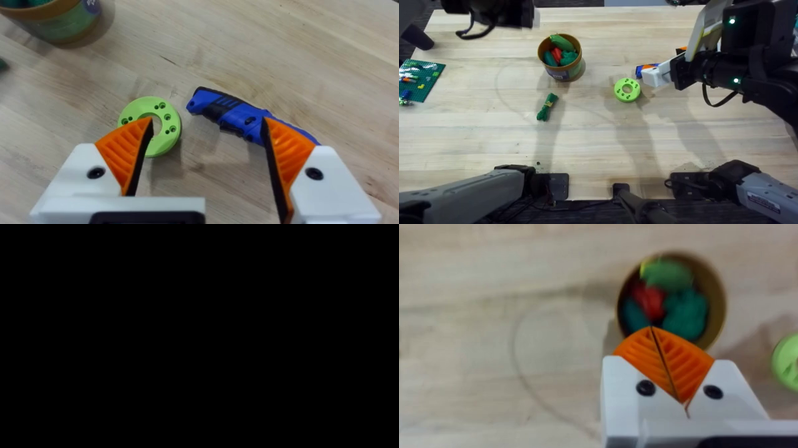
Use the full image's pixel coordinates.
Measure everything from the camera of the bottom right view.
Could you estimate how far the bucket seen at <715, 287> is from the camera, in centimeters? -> Depth: 31.0 cm.
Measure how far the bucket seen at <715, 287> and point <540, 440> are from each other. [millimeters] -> Straight line: 360 mm.
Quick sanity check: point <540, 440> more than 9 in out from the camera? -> Yes
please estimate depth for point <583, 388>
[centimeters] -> Its depth is about 40.6 cm.
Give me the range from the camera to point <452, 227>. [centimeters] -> About 40.9 cm.
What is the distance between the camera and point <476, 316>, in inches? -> About 16.2 in from the camera.
